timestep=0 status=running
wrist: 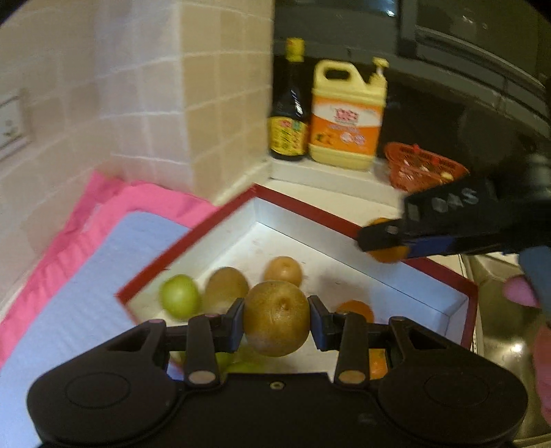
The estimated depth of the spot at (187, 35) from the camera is 23 centimetres.
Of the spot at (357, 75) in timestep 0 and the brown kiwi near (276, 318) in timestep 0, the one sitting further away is the spot at (357, 75) in timestep 0.
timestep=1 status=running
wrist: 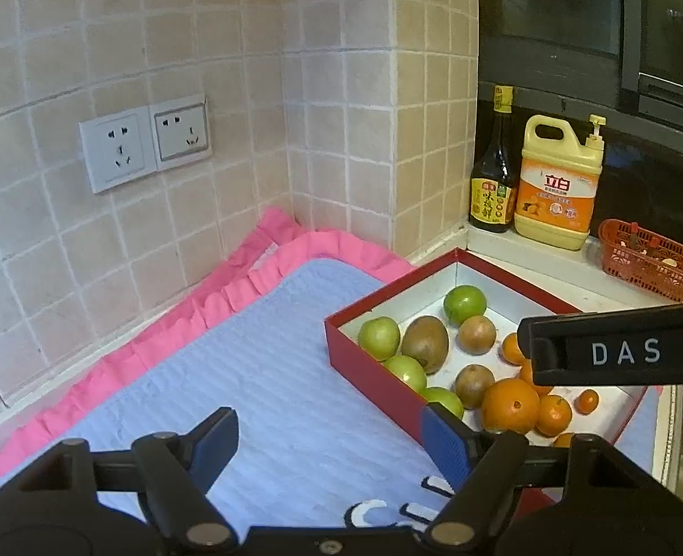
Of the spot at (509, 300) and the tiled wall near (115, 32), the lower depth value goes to the tiled wall near (115, 32).
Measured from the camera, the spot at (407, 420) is 38 centimetres away.
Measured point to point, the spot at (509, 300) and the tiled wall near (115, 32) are 57 centimetres apart.
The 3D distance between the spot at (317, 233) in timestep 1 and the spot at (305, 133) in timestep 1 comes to 15 centimetres.
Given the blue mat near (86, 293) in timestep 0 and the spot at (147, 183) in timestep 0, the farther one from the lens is the spot at (147, 183) in timestep 0.
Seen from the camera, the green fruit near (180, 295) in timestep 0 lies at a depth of 25 centimetres.
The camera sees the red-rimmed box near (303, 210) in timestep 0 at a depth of 30 centimetres.
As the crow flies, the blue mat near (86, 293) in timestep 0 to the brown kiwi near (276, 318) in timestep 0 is 30 centimetres.
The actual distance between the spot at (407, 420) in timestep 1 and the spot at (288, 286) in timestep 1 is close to 29 centimetres.
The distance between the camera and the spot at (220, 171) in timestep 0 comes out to 41 centimetres.
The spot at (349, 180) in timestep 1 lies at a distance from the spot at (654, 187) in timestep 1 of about 53 centimetres.
